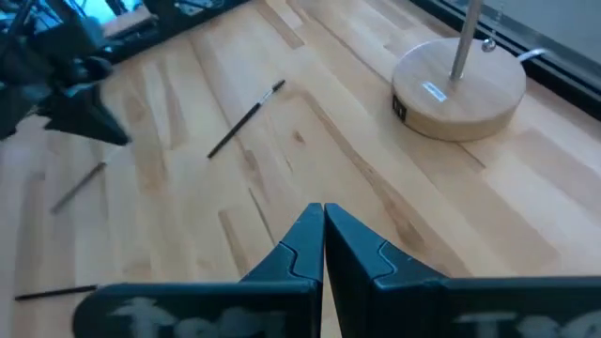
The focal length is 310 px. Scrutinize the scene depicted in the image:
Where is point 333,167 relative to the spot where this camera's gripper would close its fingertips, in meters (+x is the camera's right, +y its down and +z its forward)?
(0.030, -0.017, 0.245)

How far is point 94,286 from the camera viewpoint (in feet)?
1.099

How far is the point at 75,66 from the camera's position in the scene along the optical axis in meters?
0.335

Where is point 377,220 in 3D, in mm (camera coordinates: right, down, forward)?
(80, 55, 310)

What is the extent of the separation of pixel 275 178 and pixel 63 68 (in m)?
0.257

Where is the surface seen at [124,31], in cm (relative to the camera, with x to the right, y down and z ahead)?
(-34.6, -26.8, 60.0)

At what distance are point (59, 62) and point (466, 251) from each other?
17.64 inches

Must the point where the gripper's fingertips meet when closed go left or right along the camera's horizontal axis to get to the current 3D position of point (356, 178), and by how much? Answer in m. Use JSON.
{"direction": "right", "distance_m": 0.054}

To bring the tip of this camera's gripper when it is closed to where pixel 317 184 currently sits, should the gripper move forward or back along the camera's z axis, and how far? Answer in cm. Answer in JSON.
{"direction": "forward", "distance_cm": 23.8}

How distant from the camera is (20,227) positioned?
1.329ft

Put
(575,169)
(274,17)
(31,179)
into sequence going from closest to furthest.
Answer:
(575,169), (31,179), (274,17)

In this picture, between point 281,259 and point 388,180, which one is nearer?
point 281,259

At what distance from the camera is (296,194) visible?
0.346 m

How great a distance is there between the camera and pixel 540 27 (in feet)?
1.308

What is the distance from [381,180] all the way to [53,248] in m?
0.408

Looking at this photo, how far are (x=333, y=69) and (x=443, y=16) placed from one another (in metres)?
0.183

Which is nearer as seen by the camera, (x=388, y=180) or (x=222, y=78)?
(x=388, y=180)

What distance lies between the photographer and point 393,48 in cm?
44.1

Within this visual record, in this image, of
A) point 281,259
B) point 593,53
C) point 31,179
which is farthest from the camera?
point 31,179

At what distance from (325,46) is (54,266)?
468mm

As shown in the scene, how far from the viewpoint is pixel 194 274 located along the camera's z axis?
31.9cm

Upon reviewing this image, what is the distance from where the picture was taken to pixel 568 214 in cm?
27.5

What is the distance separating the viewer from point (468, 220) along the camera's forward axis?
0.291 meters

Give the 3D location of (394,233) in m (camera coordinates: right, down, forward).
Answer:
(0.095, 0.066, 0.299)

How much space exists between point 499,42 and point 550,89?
8.5 cm

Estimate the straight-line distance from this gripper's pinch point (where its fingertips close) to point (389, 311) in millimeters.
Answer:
57

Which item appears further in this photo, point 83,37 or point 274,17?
point 274,17
